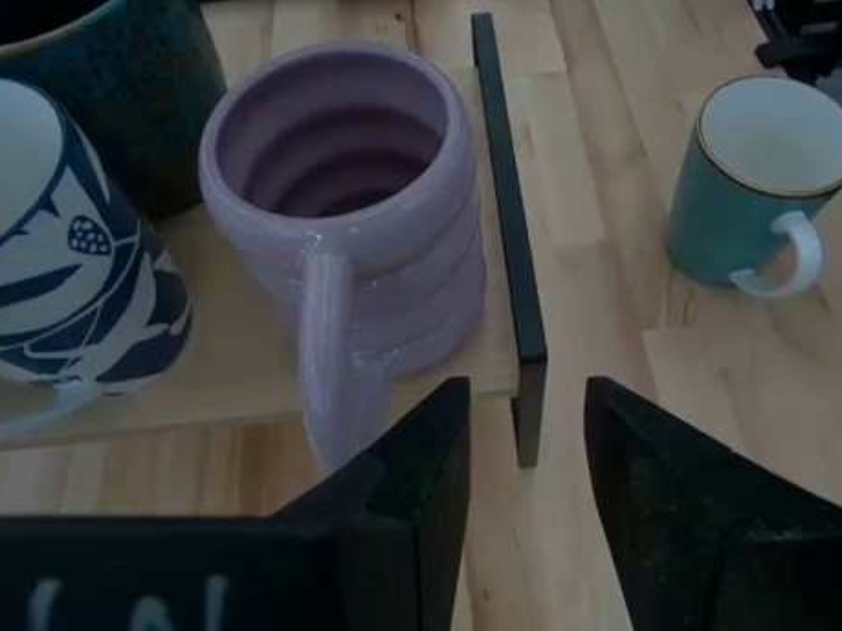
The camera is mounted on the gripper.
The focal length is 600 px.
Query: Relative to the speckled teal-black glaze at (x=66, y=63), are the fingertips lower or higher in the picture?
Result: lower
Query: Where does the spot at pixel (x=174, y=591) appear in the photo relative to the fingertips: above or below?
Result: below
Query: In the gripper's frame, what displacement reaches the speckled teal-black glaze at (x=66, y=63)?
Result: left by 15.1 cm, up by 6.5 cm and forward by 11.8 cm
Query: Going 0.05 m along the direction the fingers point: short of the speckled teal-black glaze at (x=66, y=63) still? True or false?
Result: true
